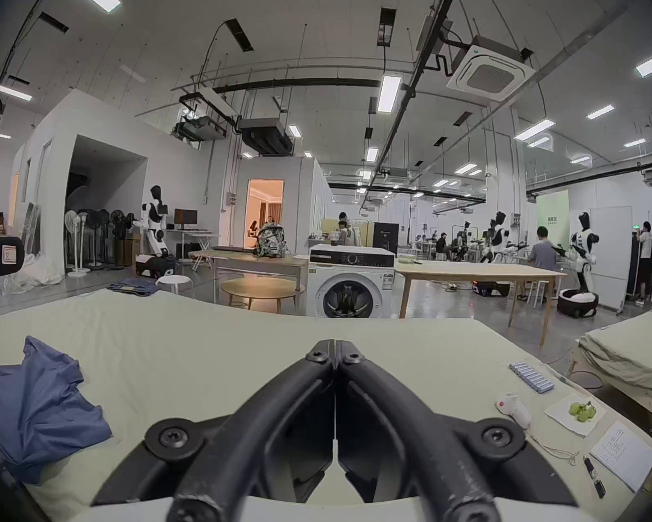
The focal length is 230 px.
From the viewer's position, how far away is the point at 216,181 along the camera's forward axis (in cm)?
586.2

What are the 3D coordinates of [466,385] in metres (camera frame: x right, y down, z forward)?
(0.398, 0.369, 0.533)

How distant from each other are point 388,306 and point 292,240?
17.568 ft

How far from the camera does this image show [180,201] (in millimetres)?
5165

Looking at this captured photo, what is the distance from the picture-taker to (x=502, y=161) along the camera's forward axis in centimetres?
501.3

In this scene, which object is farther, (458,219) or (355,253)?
(458,219)

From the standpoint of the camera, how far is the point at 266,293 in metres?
1.887

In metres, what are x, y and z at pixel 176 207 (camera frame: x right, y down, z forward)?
(-3.820, -1.271, 5.051)

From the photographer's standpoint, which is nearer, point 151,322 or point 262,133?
point 151,322

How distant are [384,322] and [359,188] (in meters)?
7.990

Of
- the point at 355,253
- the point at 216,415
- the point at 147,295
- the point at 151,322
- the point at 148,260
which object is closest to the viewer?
the point at 216,415

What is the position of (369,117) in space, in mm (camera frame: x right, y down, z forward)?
(1513, -5083, 7122)

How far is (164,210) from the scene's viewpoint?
336.8 cm

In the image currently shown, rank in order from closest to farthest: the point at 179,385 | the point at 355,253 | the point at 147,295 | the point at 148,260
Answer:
the point at 179,385
the point at 147,295
the point at 355,253
the point at 148,260

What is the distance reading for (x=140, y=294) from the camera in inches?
38.25

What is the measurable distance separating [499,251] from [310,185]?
5.132 meters

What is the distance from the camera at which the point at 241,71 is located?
180.08 inches

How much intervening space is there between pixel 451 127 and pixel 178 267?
32.237 feet

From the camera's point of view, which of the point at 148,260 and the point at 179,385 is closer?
the point at 179,385

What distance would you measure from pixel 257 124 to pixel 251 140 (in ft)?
2.049

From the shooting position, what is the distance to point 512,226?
5.016 m

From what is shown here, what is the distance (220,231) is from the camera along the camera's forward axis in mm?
6066

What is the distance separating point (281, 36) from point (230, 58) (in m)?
1.625
